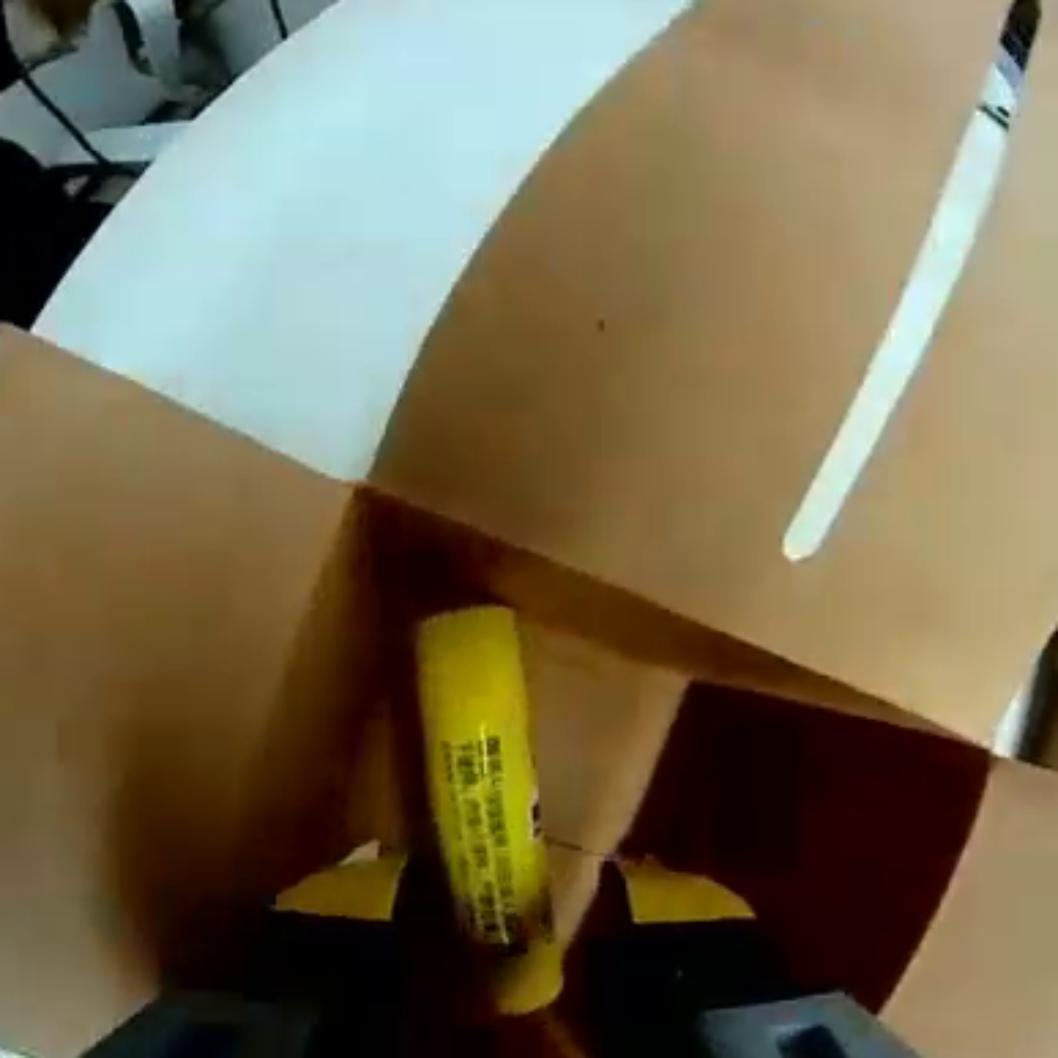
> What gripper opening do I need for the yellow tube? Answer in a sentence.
Measured across, the yellow tube comes to 22 mm.
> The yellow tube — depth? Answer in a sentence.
The distance from the camera to the yellow tube is 106 mm.
